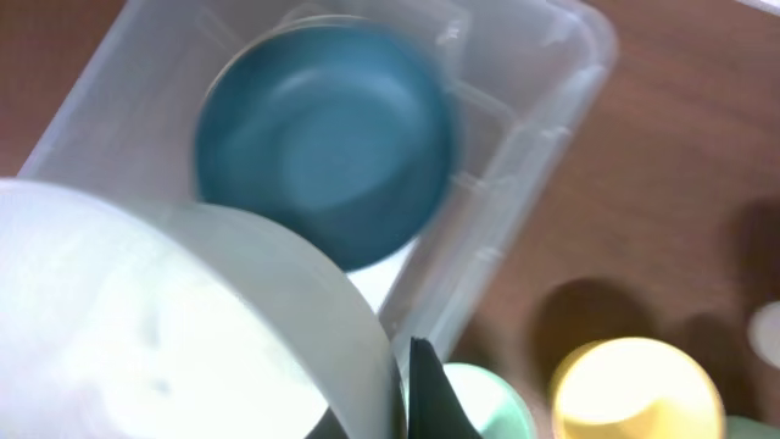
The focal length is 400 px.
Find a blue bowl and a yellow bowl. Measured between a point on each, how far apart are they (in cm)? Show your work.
Blue bowl: at (326, 140), depth ≈ 35.3 cm
Yellow bowl: at (635, 392), depth ≈ 33.9 cm
Difference in the image plane ≈ 34.7 cm
Depth difference = 35.3 − 33.9 = 1.4 cm
Total distance = √(difference in the image plane² + depth difference²) = √(34.7² + 1.4²) = 34.7 cm
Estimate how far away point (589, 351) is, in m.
0.322
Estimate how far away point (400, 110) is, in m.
0.346
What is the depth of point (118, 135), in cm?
38.2
